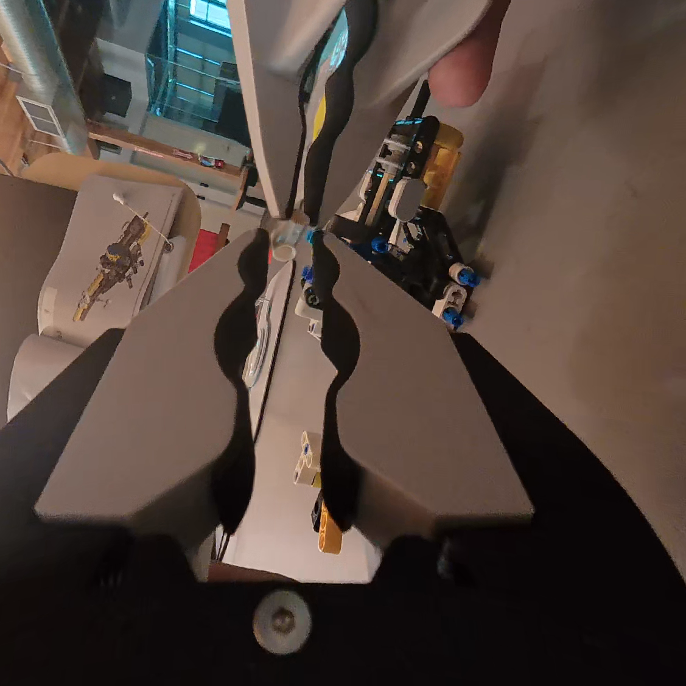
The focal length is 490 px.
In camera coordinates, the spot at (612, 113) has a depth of 5.8 inches.
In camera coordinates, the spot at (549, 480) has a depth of 2.9 inches.
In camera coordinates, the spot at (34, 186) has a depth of 20.3 inches.
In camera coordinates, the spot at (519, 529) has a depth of 2.7 inches.
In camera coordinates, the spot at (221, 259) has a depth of 4.5 inches.
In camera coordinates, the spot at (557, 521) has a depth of 2.8 inches.
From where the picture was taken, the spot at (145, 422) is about 3.0 inches away.
